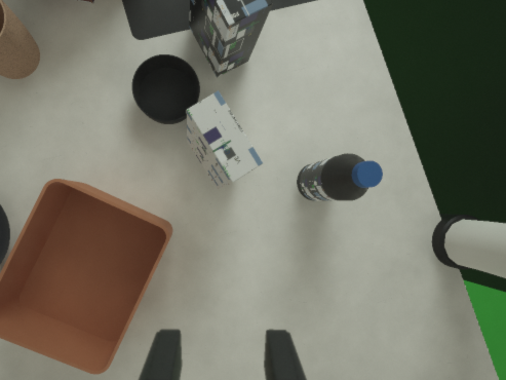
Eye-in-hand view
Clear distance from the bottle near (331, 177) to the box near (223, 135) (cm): 9.5 centimeters
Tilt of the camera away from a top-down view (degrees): 11°
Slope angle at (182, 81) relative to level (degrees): 1°
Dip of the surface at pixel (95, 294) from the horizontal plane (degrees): 0°
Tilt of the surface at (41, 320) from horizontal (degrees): 90°
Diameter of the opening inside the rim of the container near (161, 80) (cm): 9.1 centimeters
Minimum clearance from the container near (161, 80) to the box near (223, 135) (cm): 2.5 centimeters
